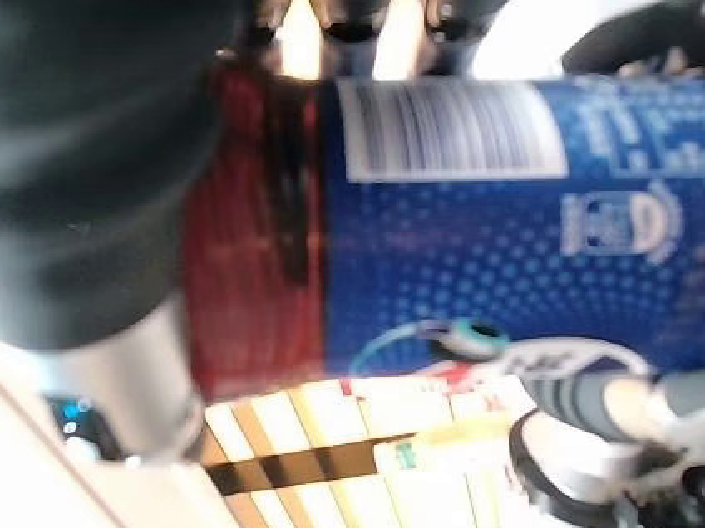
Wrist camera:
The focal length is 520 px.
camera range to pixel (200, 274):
7.0 centimetres.
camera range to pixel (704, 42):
10.6 centimetres.
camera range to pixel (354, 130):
8.0 centimetres.
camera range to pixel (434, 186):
7.9 centimetres.
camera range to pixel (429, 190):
7.9 centimetres.
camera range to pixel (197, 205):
7.0 centimetres.
